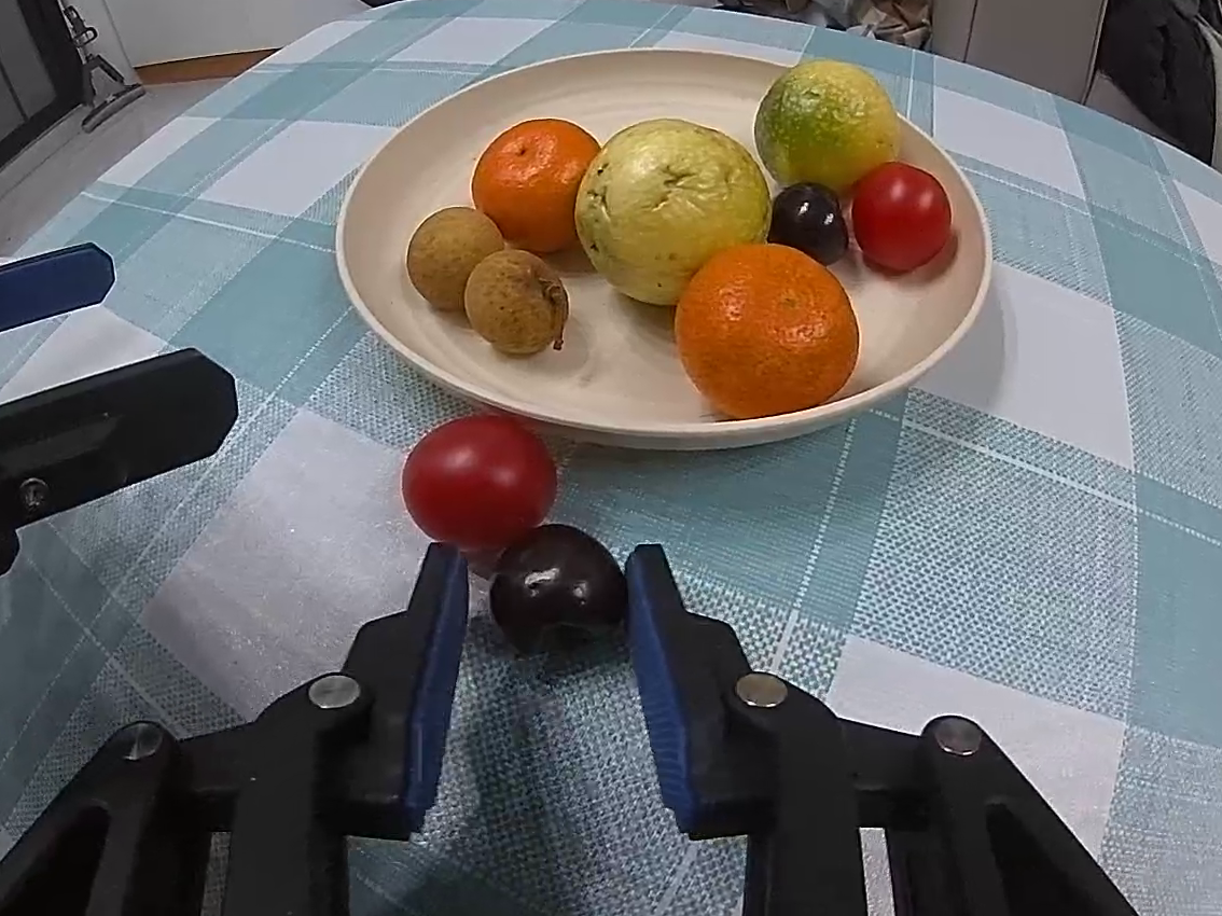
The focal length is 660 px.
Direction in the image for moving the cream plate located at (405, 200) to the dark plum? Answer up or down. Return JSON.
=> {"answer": "down"}
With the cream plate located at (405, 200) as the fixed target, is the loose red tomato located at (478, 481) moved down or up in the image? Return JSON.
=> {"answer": "up"}
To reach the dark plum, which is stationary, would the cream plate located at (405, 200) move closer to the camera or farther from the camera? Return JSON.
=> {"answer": "closer"}
